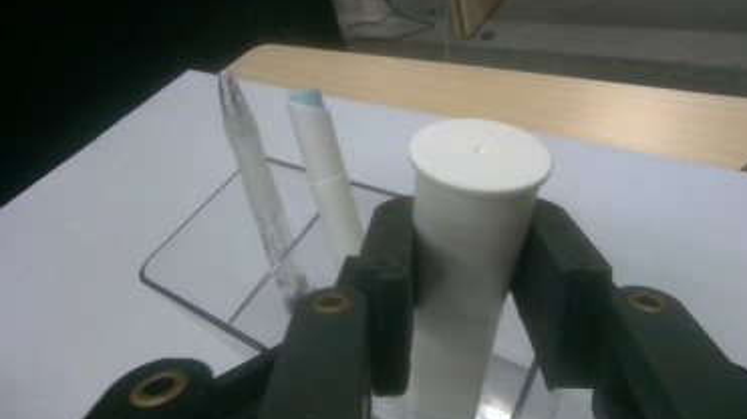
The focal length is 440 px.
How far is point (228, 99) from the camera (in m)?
0.16
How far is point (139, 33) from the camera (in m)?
0.91
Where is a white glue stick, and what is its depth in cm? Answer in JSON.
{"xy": [309, 115], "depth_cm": 13.4}
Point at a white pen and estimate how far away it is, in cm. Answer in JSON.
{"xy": [238, 119], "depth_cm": 15.9}
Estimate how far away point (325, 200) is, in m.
0.14
